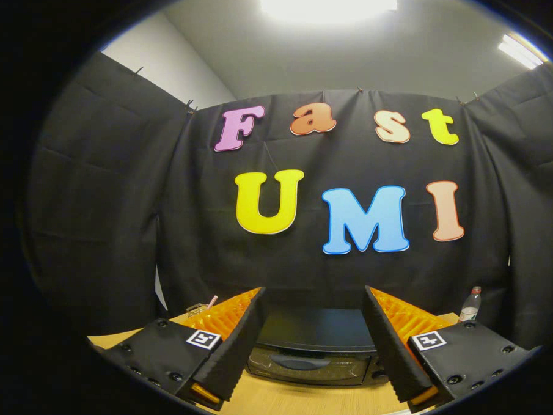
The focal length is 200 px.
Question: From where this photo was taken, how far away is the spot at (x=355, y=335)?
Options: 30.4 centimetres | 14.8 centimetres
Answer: 30.4 centimetres

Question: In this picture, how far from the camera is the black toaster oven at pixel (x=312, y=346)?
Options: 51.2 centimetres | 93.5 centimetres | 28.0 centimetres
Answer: 28.0 centimetres

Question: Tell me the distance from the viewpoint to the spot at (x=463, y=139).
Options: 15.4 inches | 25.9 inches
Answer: 25.9 inches

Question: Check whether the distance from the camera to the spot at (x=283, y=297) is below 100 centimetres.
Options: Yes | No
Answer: Yes

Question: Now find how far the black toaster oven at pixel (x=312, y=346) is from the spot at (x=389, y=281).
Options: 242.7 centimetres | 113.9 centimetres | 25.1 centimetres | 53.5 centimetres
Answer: 53.5 centimetres

